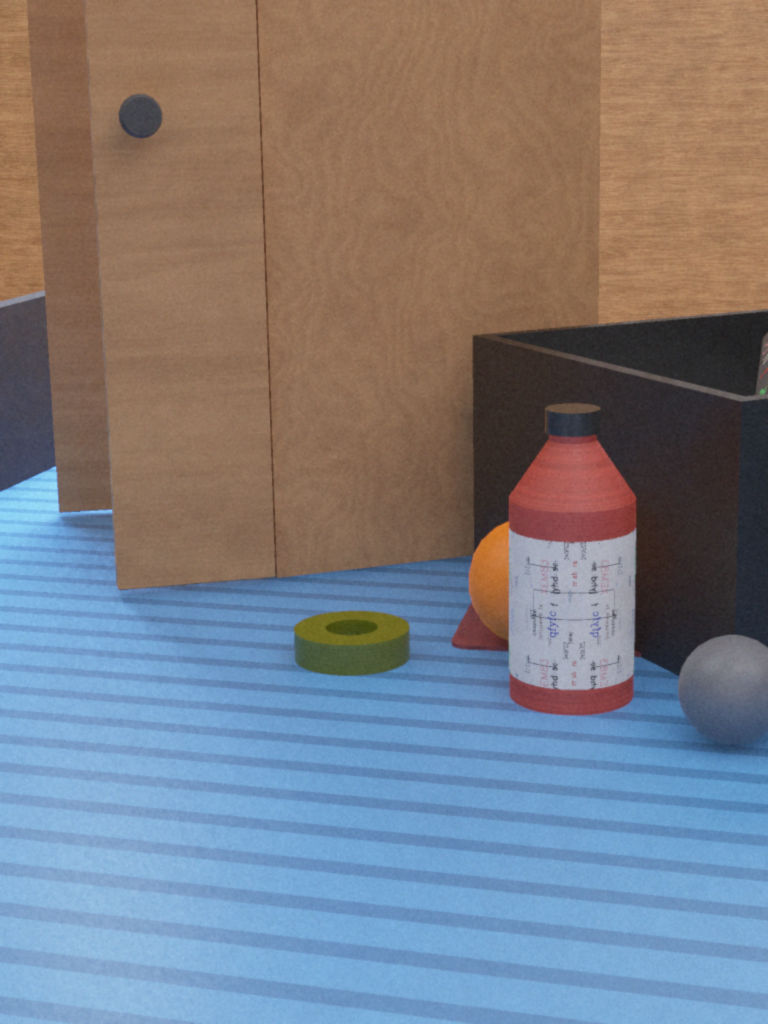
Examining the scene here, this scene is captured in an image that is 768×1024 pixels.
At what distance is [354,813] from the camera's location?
2.824 ft

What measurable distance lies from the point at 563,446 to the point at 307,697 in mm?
205

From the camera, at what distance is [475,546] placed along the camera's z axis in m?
1.257

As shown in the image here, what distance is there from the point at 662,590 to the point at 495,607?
0.099 meters

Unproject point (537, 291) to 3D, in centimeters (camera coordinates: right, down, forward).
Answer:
(10.9, -15.7, 128.0)

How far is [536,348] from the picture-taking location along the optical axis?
3.803 feet

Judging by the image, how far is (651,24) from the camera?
452.3 cm

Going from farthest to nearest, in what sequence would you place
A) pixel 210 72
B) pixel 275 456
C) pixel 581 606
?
pixel 275 456 → pixel 210 72 → pixel 581 606

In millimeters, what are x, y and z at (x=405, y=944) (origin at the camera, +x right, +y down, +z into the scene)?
(9, 176, 730)

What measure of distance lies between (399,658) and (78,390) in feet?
1.563

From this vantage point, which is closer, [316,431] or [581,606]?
[581,606]

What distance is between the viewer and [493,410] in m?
1.210

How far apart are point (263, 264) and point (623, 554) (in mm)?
361

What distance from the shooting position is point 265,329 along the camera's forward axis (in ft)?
3.971

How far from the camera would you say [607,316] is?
471.9 centimetres

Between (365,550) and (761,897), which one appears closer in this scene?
(761,897)

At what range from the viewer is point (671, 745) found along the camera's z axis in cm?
93.9

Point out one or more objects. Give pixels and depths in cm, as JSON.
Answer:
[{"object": "ball", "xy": [726, 689], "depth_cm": 91.0}]
